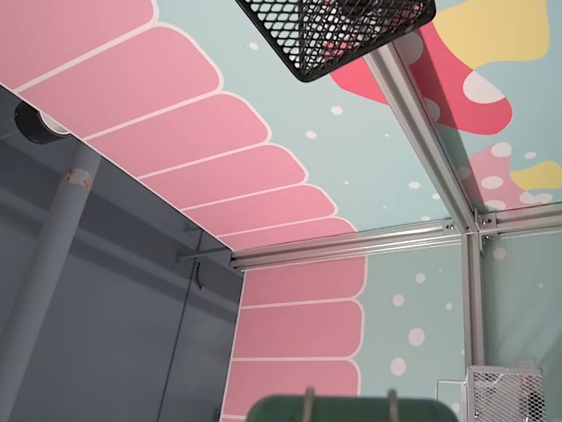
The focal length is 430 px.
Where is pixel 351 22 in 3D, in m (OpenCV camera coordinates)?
(0.039, -0.093, 0.234)

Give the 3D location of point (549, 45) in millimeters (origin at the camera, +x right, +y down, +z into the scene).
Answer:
(277, -159, 419)

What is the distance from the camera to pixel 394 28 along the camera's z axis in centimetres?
23.3

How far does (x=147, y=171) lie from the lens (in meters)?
0.78

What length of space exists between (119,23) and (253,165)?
0.26 m

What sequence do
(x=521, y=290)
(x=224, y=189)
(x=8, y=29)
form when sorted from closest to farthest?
1. (x=8, y=29)
2. (x=521, y=290)
3. (x=224, y=189)

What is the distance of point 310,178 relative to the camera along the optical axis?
70.5 centimetres

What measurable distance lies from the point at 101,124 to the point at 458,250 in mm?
602

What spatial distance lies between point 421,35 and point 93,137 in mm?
517

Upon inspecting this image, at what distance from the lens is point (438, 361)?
667 millimetres

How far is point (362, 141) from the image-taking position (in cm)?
60.2

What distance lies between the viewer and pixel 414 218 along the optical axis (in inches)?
29.48

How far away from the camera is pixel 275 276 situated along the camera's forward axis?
0.95 metres

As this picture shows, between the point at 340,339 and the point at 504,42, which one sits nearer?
the point at 504,42

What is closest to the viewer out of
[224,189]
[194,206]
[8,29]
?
[8,29]

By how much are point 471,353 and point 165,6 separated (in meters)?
0.59

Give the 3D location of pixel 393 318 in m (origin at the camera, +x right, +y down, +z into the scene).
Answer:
(0.205, 0.181, 0.745)

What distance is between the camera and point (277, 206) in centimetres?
80.1

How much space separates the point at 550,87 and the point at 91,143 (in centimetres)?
65.9

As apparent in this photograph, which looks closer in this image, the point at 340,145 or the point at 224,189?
the point at 340,145

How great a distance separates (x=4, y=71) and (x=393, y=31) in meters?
0.58

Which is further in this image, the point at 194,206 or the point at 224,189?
the point at 194,206

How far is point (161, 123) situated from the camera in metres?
0.66
